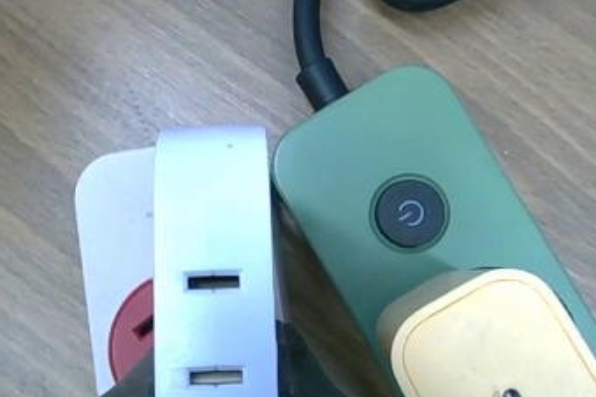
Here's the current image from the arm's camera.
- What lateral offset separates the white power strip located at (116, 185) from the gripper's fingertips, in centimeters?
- 2.7 cm left
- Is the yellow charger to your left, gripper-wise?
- Nope
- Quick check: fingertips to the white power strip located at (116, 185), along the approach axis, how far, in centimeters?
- 3.5 cm
